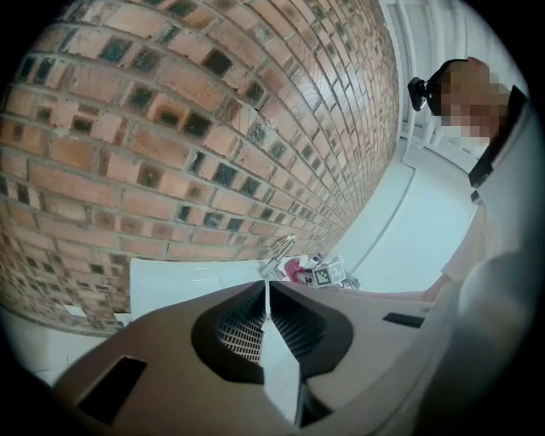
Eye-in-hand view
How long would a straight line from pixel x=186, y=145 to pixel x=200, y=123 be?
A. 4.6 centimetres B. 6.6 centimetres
A. 4.6 centimetres

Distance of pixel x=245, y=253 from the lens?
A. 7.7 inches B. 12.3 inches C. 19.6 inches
C. 19.6 inches

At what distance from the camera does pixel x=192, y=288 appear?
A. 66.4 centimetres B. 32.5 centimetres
B. 32.5 centimetres

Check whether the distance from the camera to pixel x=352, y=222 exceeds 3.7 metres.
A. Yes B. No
B. No

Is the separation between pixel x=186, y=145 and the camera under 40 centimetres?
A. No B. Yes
B. Yes

